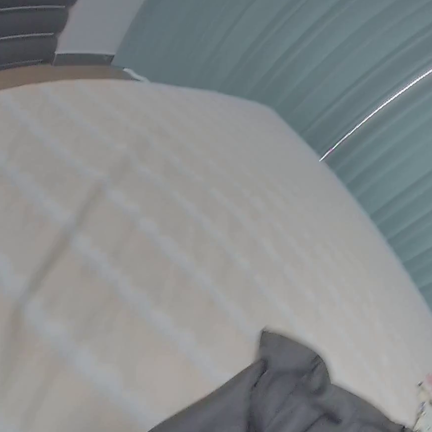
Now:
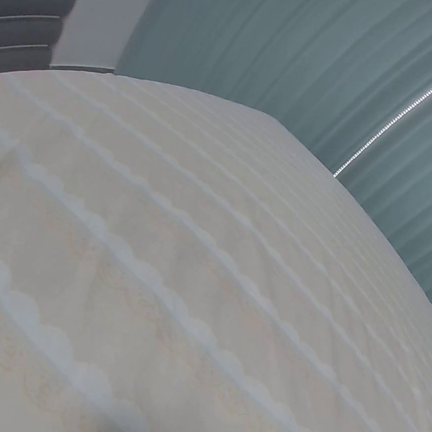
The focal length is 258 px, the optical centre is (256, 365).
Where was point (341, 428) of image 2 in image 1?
[320, 324]
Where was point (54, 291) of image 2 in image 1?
[179, 234]
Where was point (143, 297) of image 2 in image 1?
[219, 242]
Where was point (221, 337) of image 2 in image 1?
[256, 266]
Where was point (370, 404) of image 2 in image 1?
[340, 319]
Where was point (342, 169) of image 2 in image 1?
[330, 151]
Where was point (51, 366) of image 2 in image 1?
[186, 266]
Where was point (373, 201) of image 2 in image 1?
[359, 180]
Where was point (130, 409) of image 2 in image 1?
[221, 288]
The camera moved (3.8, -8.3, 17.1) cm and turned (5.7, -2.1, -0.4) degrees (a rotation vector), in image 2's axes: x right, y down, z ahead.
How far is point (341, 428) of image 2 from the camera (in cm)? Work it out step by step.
Match in image 1: (320, 324)
Lens distortion: small
Corrected for the turn = (320, 324) rotated by (-5.7, 2.1, 0.4) degrees = (330, 350)
Disparity in y = 350 - 428 = -78 px
Pixels from centre = 350 - 365 = -15 px
Depth = (focal length * move down - pixels from centre * move ahead) / disparity = (258 * (-8.3) - (-15) * 17.1) / (-78) = (-2141.4 - (-256.5)) / (-78) = -1884.9 / (-78) = 24.2 cm
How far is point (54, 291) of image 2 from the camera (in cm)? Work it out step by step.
Match in image 1: (179, 234)
Lens distortion: too large to triangulate
Estimated depth ~ 12.2 cm
